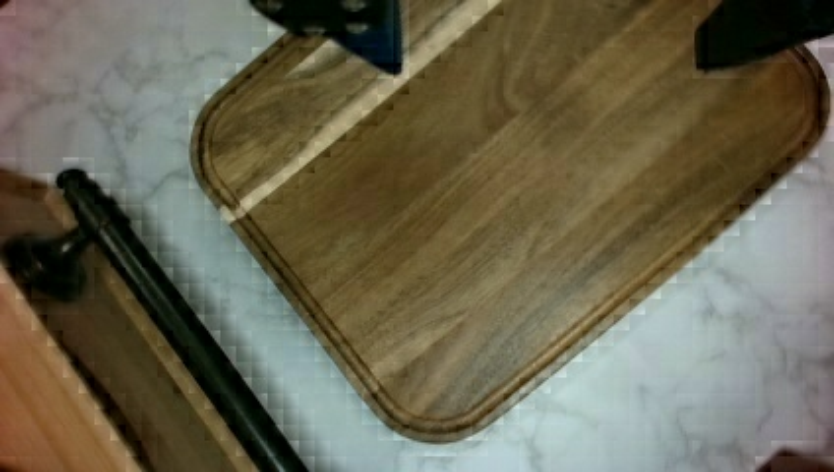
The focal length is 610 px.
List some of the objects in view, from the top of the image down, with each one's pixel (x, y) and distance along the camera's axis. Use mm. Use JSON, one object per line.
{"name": "wooden cutting board", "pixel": [455, 229], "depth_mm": 425}
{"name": "wooden drawer", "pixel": [89, 382], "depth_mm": 331}

